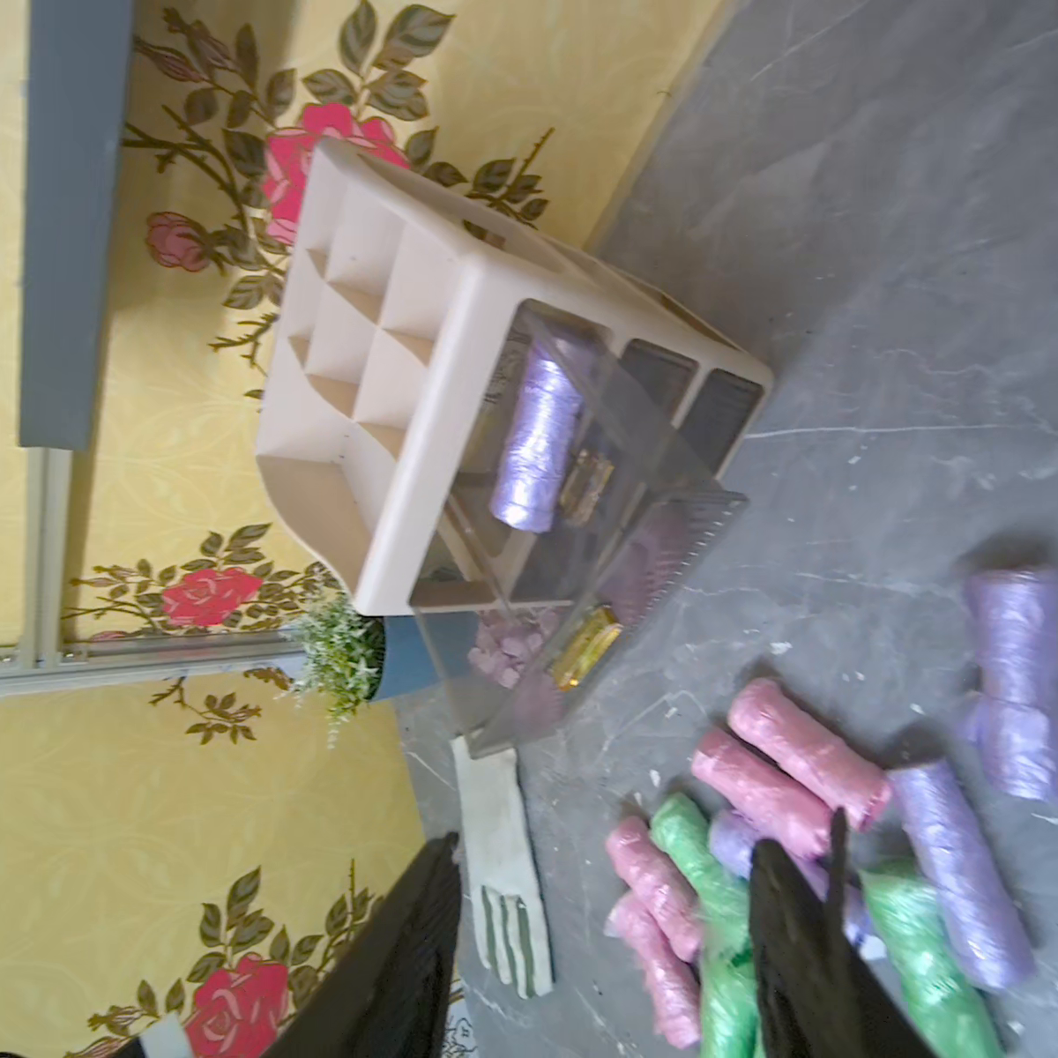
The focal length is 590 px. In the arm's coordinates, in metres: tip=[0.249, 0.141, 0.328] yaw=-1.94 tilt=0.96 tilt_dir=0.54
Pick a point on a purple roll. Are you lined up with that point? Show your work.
Purple roll: at (984, 923)
Spot straight below the gripper: (1050, 677)
Error right in the image ≈ -0.030 m
Error up in the image ≈ -0.119 m
Image right, in the arm's axes = (cos(yaw), sin(yaw)) = (cos(-1.94), sin(-1.94)) = (-0.361, -0.933)
Image up, in the arm's axes = (-sin(yaw), cos(yaw)) = (0.933, -0.361)
Move = error right × image right + error up × image up = -0.030 × (-0.361, -0.933) + (-0.119) × (0.933, -0.361) = (-0.100, 0.071) m
New position = tip + move = (0.249, 0.141) + (-0.100, 0.071) = (0.149, 0.212) m
Distance to move = √((-0.100)² + 0.071²) = 0.123 m
Lined up (within 0.02 m)? 0.123 ≥ 0.02, so no
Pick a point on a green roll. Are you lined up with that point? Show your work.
Green roll: at (949, 1008)
Spot straight below the gripper: (1050, 677)
Error right in the image ≈ -0.048 m
Error up in the image ≈ -0.167 m
Image right, in the arm's axes = (cos(yaw), sin(yaw)) = (cos(-1.94), sin(-1.94)) = (-0.361, -0.933)
Image up, in the arm's axes = (-sin(yaw), cos(yaw)) = (0.933, -0.361)
Move = error right × image right + error up × image up = -0.048 × (-0.361, -0.933) + (-0.167) × (0.933, -0.361) = (-0.138, 0.105) m
New position = tip + move = (0.249, 0.141) + (-0.138, 0.105) = (0.111, 0.246) m
Distance to move = √((-0.138)² + 0.105²) = 0.173 m
Lined up (within 0.02 m)? 0.173 ≥ 0.02, so no
